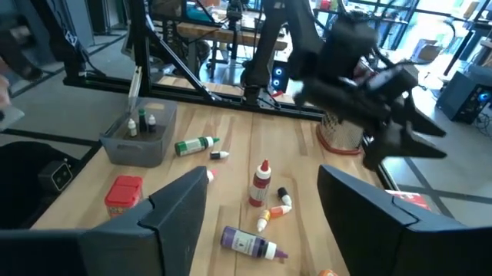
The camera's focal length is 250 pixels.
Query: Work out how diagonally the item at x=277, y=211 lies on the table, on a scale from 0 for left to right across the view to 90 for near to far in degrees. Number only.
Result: 19
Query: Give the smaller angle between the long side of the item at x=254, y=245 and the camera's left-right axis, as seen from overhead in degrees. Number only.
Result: 15
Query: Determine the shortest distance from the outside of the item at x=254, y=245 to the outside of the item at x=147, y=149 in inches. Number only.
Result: 9
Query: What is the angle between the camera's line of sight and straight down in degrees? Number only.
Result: 54
